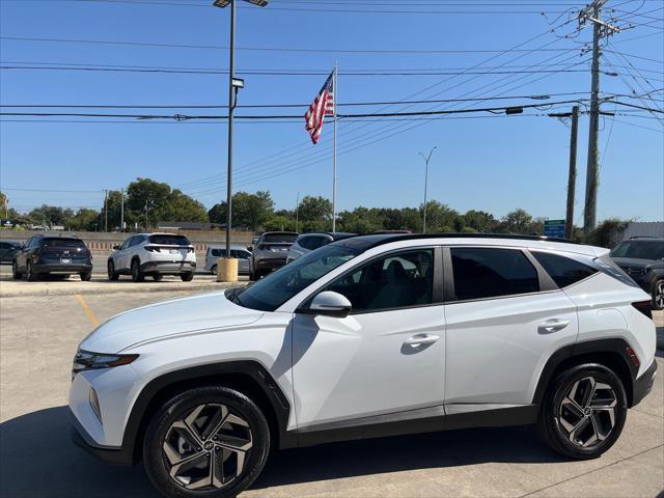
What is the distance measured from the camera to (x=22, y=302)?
1202 cm

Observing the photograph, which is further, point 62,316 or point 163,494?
point 62,316

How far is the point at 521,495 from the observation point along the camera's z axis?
3428 millimetres

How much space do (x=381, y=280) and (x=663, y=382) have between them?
465 cm

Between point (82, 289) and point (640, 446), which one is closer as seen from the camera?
point (640, 446)

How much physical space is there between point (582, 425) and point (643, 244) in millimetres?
12080

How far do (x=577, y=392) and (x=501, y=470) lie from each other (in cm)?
86

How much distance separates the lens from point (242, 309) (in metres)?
3.58

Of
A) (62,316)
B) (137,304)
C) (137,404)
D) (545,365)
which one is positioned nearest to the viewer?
(137,404)

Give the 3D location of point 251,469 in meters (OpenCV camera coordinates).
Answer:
(-0.52, 1.42, 3.31)

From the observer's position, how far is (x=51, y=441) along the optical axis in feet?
13.9

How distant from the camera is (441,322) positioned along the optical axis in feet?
11.9

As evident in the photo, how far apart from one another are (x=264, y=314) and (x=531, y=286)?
82.4 inches

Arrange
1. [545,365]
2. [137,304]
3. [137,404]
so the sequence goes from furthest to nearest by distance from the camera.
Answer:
[137,304]
[545,365]
[137,404]

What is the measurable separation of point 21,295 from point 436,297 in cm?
1269

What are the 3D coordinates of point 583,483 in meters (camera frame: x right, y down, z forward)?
(1.78, 1.66, 3.62)

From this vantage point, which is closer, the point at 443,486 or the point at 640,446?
the point at 443,486

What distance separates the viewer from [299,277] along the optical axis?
154 inches

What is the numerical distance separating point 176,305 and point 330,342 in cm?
129

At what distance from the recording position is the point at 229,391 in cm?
324

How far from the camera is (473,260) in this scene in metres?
3.97

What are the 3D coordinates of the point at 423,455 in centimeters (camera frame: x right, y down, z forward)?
(72, 163, 404)

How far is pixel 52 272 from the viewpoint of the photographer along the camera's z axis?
1708 centimetres
